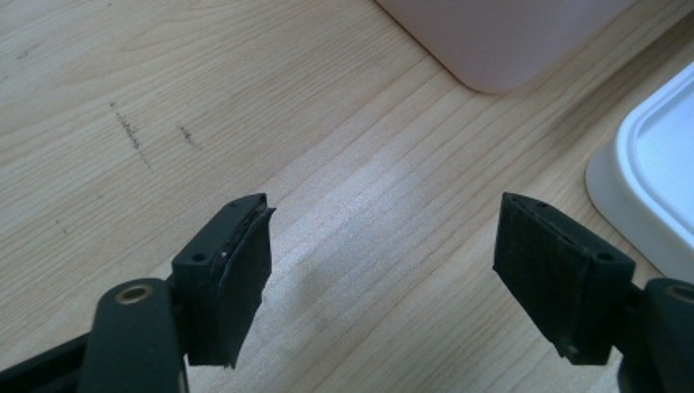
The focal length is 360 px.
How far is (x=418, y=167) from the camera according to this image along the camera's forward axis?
0.511 ft

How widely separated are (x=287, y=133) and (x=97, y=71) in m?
0.101

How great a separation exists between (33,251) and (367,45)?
173mm

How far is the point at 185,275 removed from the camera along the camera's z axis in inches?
2.66

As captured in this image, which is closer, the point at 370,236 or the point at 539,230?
the point at 539,230

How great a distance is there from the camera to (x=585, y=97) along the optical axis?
166 mm

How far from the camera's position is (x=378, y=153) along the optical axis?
6.22 inches

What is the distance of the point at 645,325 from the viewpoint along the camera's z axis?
0.061 metres

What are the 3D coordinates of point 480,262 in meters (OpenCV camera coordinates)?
(0.053, 0.027, 0.143)

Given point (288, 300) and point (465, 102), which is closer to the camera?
point (288, 300)

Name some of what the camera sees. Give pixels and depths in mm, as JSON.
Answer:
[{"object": "white tray", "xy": [655, 189], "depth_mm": 120}]

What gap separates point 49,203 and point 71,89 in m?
0.058

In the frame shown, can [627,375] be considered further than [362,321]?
No

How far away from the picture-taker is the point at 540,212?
8.5 centimetres

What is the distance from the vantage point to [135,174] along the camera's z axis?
156 mm

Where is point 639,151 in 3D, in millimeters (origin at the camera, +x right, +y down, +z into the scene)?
(129, -20, 156)

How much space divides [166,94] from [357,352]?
0.475 ft

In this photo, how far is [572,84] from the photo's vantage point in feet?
0.552
